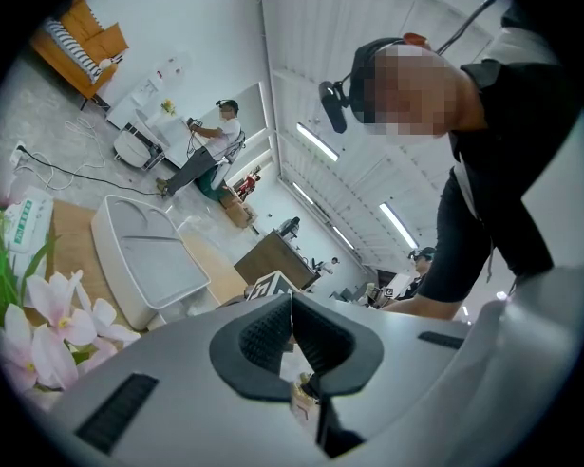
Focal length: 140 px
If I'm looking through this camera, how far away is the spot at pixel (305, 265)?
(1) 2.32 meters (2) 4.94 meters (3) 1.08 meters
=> (3) 1.08 meters
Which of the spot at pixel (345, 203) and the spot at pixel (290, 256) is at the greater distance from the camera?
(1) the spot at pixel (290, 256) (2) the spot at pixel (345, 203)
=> (2) the spot at pixel (345, 203)
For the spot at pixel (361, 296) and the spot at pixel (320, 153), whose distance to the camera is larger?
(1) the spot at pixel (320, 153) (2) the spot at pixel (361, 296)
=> (2) the spot at pixel (361, 296)
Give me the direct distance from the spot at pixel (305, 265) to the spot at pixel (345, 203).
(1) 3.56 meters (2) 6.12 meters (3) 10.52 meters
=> (1) 3.56 meters
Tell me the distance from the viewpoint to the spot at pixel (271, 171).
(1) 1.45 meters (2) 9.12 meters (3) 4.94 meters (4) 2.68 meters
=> (3) 4.94 meters
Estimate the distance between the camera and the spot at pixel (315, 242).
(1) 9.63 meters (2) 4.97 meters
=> (2) 4.97 meters
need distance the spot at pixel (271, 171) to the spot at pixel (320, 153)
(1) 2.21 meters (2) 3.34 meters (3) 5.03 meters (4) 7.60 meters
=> (1) 2.21 meters
